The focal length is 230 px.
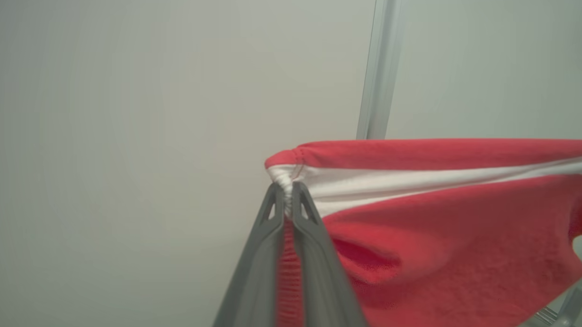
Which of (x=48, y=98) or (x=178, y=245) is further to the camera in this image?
(x=178, y=245)

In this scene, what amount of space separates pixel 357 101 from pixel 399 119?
10.0 centimetres

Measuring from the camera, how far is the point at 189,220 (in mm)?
390

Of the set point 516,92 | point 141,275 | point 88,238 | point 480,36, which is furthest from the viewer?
point 516,92

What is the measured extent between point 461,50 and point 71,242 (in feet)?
2.52

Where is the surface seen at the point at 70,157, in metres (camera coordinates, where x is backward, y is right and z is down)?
(-0.309, -0.301, -0.009)

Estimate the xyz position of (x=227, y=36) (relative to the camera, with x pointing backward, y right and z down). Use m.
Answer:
(-0.357, -0.096, -0.193)

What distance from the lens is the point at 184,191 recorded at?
1.241 feet

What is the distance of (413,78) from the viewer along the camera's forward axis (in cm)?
45.2

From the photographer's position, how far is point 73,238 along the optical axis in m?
0.33

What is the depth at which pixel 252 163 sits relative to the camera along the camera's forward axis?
414mm

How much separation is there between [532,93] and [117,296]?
3.188ft

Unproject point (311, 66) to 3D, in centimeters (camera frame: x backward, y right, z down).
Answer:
(-41.7, 3.7, -17.1)

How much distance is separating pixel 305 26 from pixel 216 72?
167 millimetres

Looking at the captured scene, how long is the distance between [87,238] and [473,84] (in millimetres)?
772

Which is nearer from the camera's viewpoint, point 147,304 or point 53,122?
point 53,122

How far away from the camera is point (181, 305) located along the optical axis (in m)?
0.41

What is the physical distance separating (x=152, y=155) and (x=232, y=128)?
5.04 inches

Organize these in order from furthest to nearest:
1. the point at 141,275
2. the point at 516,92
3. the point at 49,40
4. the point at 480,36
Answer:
the point at 516,92, the point at 480,36, the point at 141,275, the point at 49,40

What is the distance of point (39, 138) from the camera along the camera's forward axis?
291 millimetres

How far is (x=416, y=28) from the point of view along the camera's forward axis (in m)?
0.43

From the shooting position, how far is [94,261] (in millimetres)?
343

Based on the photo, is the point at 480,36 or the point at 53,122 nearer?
the point at 53,122
